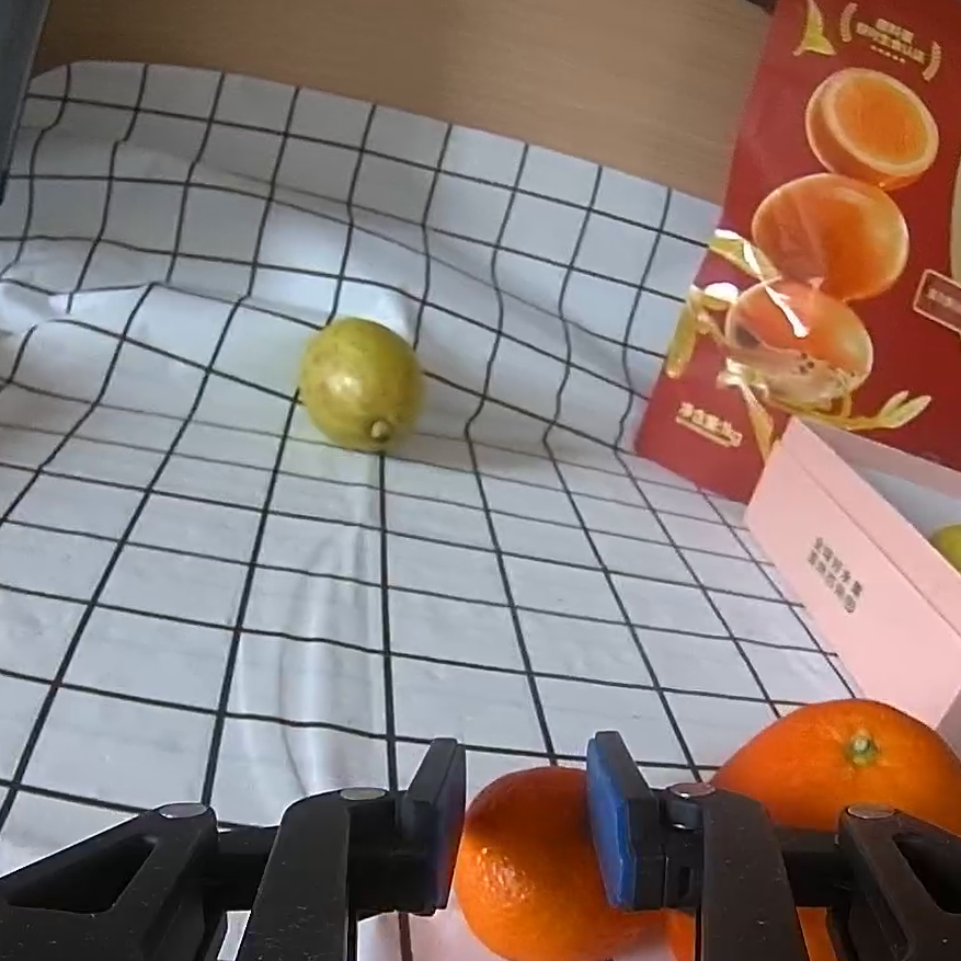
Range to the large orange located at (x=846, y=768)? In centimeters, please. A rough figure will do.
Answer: 14 cm
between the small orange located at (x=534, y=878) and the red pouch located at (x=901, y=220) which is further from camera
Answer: The red pouch
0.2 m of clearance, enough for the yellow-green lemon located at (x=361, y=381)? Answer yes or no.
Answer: Yes
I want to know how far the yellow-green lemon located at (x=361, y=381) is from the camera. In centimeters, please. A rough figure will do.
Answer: 35 cm
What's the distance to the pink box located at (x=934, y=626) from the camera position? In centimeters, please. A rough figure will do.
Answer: 28 cm
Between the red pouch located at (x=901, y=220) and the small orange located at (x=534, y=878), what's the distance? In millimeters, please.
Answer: 410 mm
